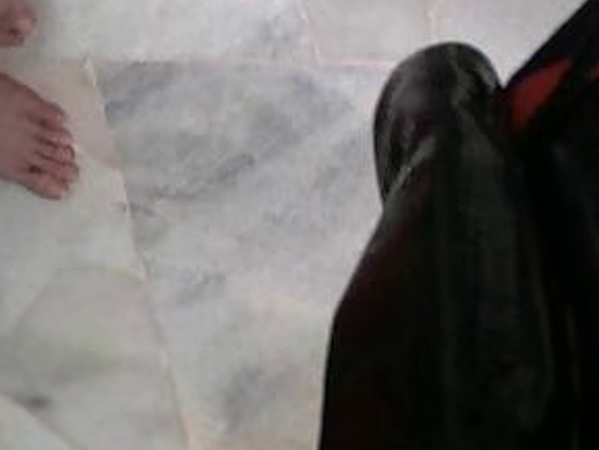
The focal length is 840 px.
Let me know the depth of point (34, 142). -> That's 75.7 centimeters.
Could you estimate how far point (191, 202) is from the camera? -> Looks like 81.4 centimeters.
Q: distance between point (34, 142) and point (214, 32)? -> Looks like 18.5 centimeters.
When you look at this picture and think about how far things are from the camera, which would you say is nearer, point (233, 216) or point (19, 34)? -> It looks like point (19, 34) is nearer.
